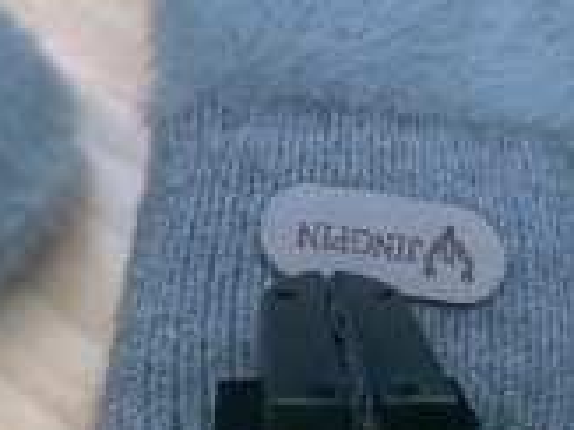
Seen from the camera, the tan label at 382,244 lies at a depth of 11.7 centimeters.
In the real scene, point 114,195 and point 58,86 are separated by 2.3 centimeters, point to point.
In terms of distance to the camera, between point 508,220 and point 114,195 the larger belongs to point 114,195.
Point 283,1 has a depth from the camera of 15.7 centimeters.
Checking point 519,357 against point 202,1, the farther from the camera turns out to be point 202,1.
